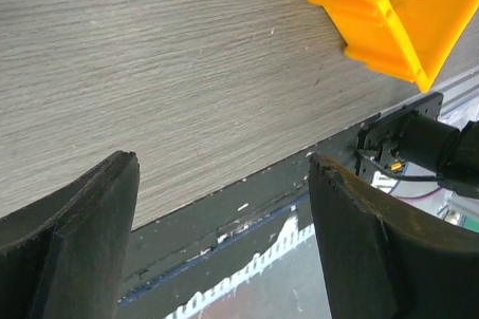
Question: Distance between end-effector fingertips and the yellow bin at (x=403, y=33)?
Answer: Around 22 cm to the yellow bin.

